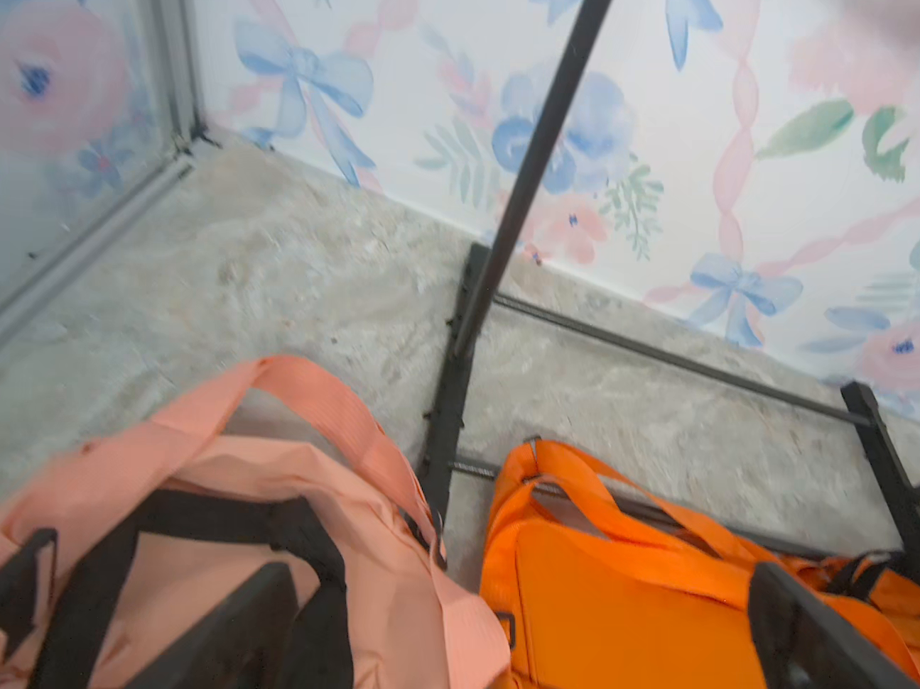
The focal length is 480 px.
By how much, and which way, is the peach fabric sling bag at (x=426, y=635) off to the side of the gripper?
A) left by 57 mm
B) right by 57 mm
A
For alignment with the pink strap at (x=312, y=393), what lateral step should the arm take?
A) left by 164 mm
B) right by 164 mm
A
Looking through the gripper camera, what's the vertical distance between the gripper's aim line and the peach fabric sling bag at (x=426, y=635)?
A) down by 201 mm
B) up by 201 mm
A
Tell me the along-axis distance from the gripper's tips to the pink strap at (x=312, y=393).
A) 243 mm
B) 51 mm
C) 112 mm
D) 530 mm
A
